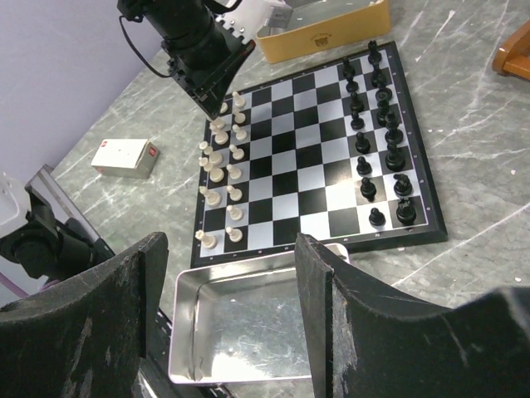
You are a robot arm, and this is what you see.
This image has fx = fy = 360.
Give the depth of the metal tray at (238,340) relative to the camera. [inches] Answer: Roughly 15.2 inches from the viewpoint.
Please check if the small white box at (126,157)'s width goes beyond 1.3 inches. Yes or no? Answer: Yes.
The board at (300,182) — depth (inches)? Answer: The board at (300,182) sits about 17.0 inches away.
